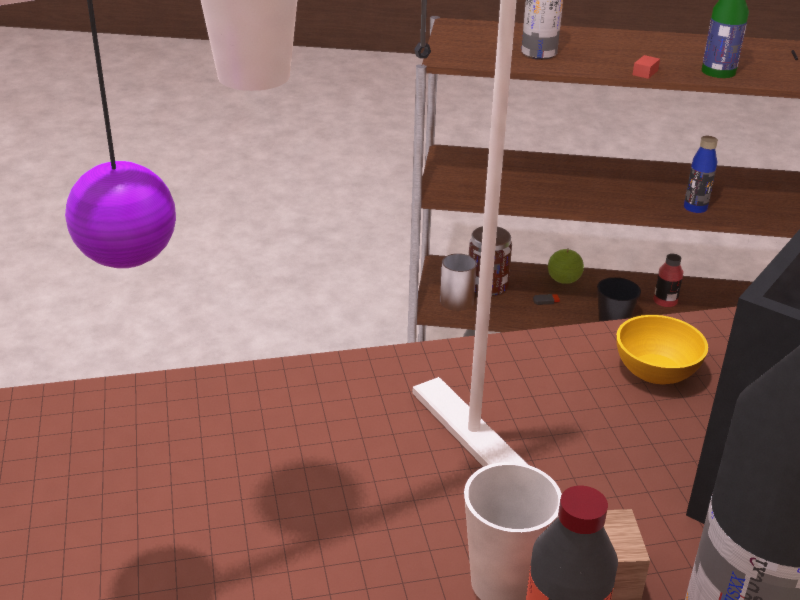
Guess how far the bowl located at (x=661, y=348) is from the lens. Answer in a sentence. In camera coordinates, the bowl located at (x=661, y=348) has a depth of 106.3 cm.
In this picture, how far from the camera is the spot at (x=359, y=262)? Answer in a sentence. From the lens, the spot at (x=359, y=262) is about 285.1 cm away.
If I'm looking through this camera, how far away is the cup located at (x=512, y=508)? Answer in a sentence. The cup located at (x=512, y=508) sits 81.1 cm from the camera.
